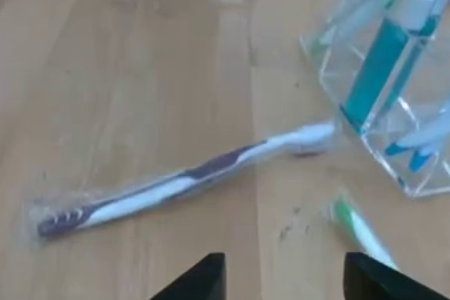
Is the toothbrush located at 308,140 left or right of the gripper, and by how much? 0.030 m right
